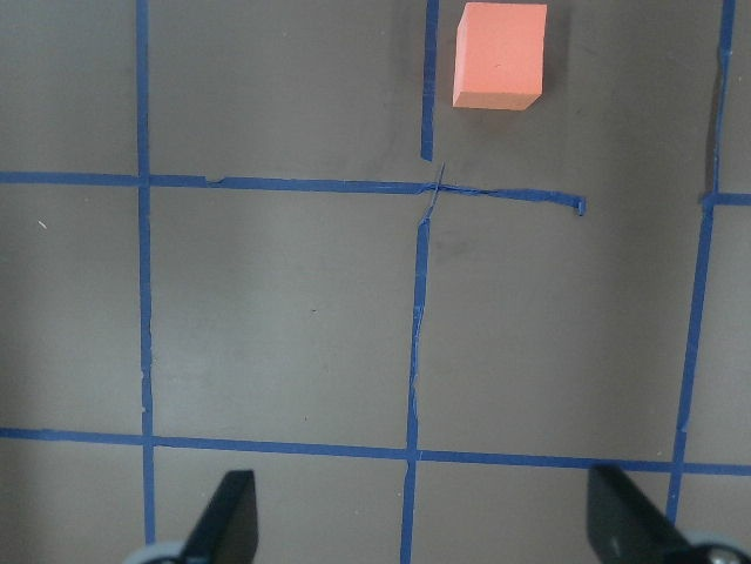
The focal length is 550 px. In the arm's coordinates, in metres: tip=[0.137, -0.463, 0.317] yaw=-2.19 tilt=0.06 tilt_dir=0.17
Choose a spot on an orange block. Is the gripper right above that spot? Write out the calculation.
Orange block: pixel (499, 35)
Going straight down, the gripper lands at: (408, 322)
Offset right in the picture ≈ 0.069 m
Offset up in the picture ≈ 0.215 m
Picture right, in the arm's axes = (cos(yaw), sin(yaw)) = (cos(-2.19), sin(-2.19)) = (-0.580, -0.814)
Picture up, in the arm's axes = (-sin(yaw), cos(yaw)) = (0.814, -0.580)
Move = offset right × picture right + offset up × picture up = 0.069 × (-0.580, -0.814) + 0.215 × (0.814, -0.580) = (0.135, -0.181) m
Goal = tip + move = (0.137, -0.463) + (0.135, -0.181) = (0.272, -0.644) m
Distance to move = √(0.135² + (-0.181)²) = 0.226 m
Lined up (within 0.02 m)? 0.226 ≥ 0.02, so no
